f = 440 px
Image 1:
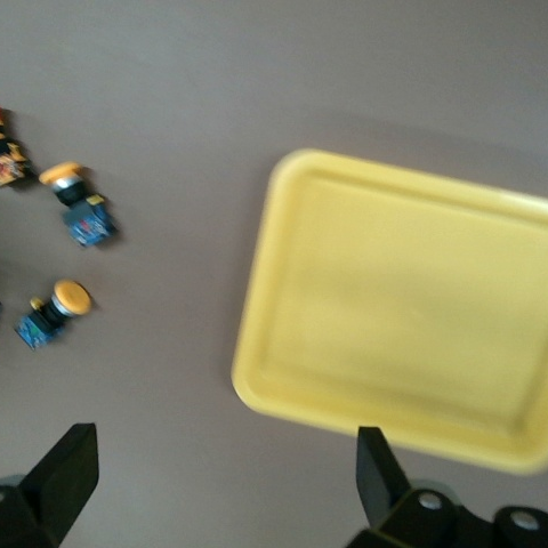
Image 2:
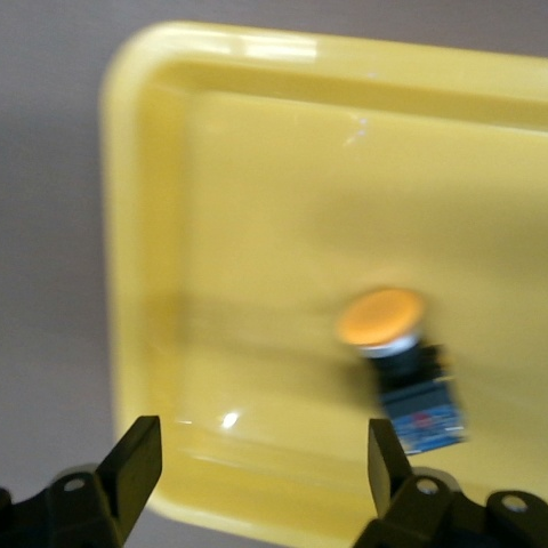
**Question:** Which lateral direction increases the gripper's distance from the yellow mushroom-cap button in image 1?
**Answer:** Right.

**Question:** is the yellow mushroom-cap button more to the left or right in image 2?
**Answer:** Right.

